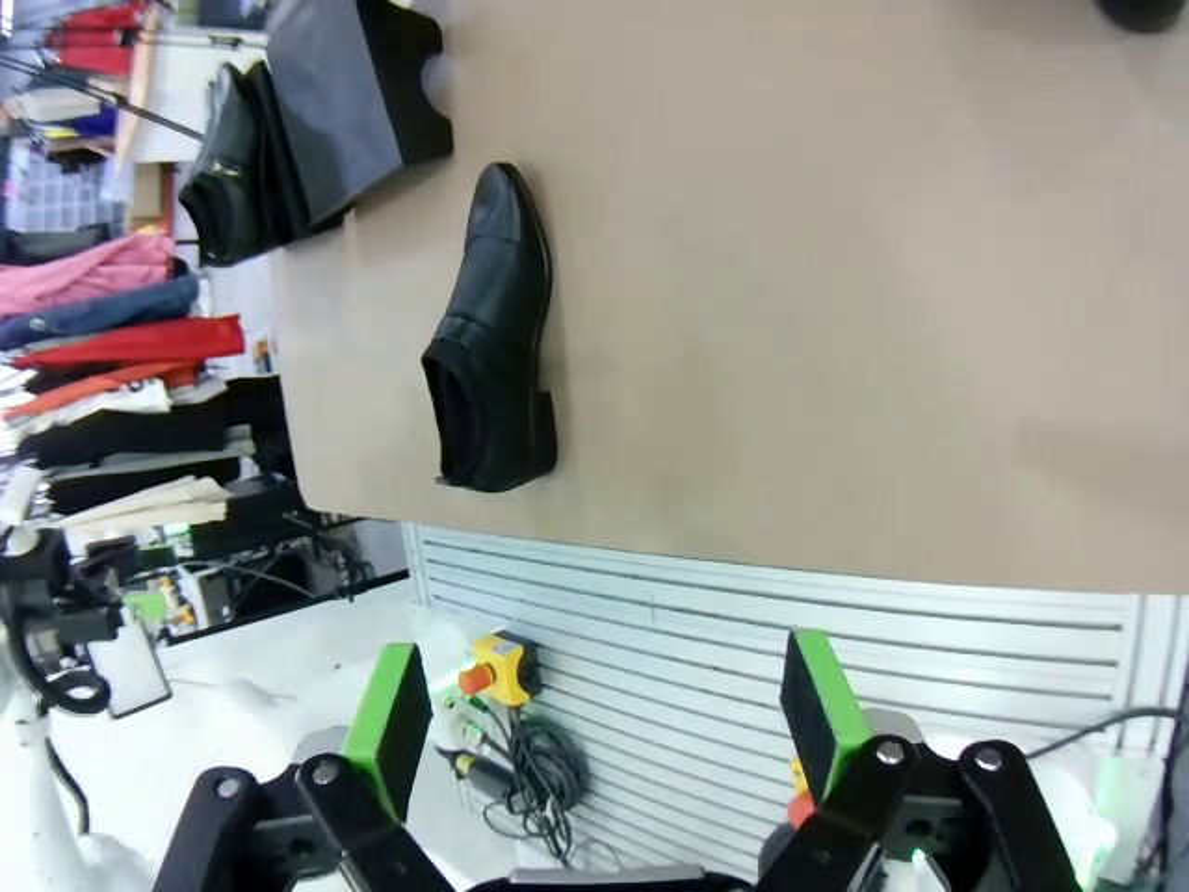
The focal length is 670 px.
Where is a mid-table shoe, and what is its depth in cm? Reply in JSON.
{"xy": [493, 335], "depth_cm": 50.6}
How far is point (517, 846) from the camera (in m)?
1.017
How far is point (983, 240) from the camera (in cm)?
30.9
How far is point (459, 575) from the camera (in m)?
0.983
